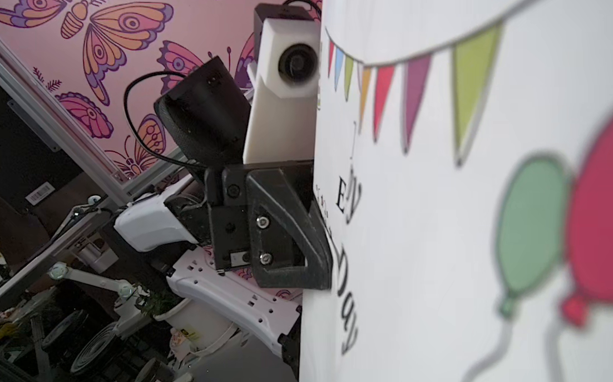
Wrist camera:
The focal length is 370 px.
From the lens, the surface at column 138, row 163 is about 76.6 centimetres away.
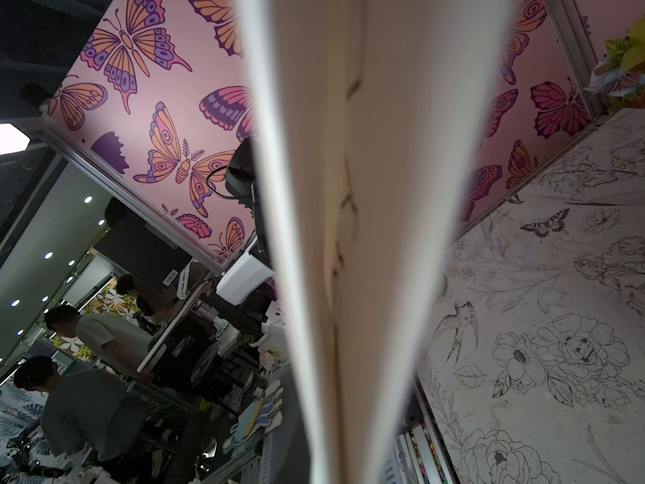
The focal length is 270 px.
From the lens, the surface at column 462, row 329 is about 58.5 centimetres away.
